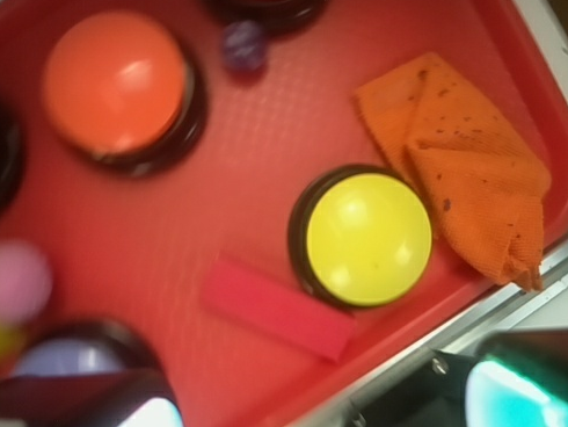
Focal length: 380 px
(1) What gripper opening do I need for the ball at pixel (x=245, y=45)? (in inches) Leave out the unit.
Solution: 1.0
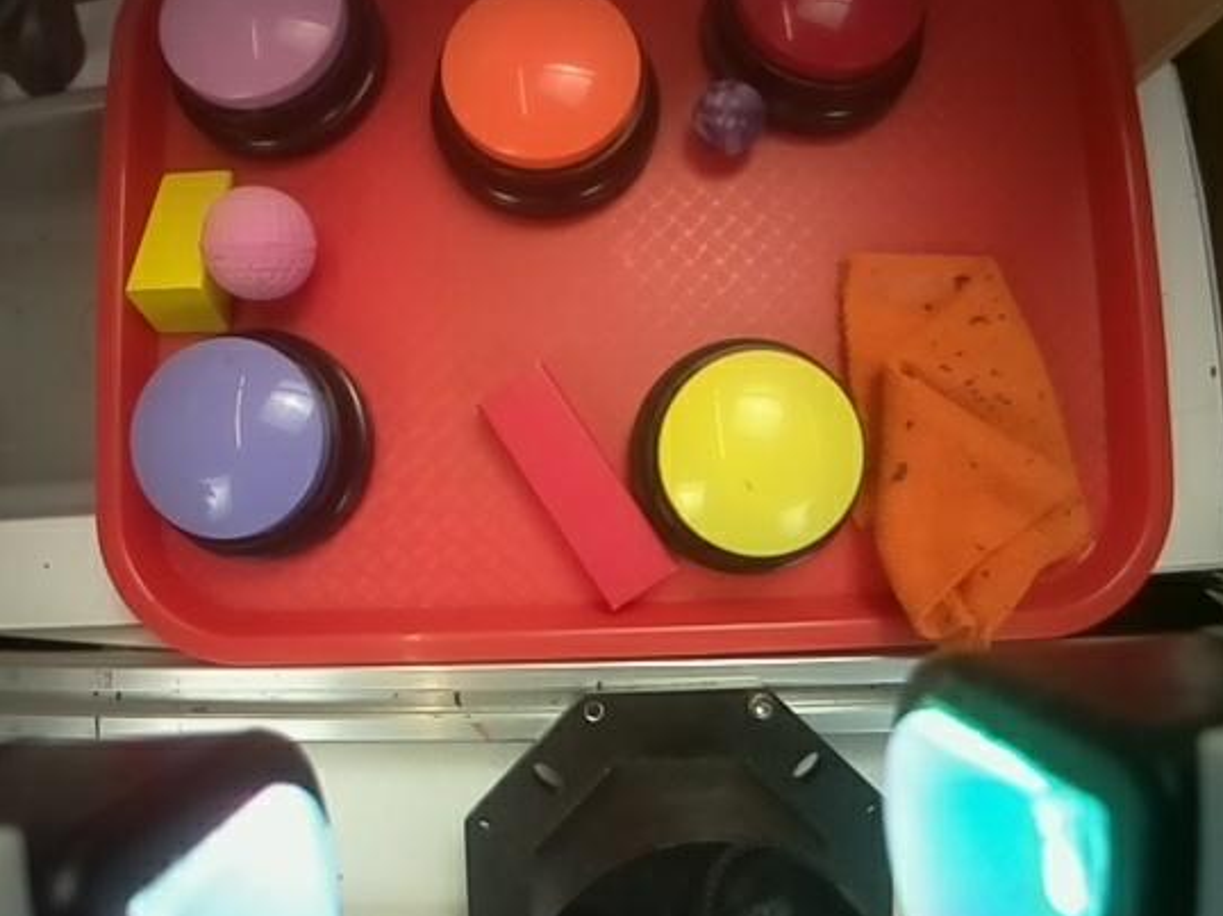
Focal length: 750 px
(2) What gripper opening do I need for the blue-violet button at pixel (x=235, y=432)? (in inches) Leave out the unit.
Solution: 2.8
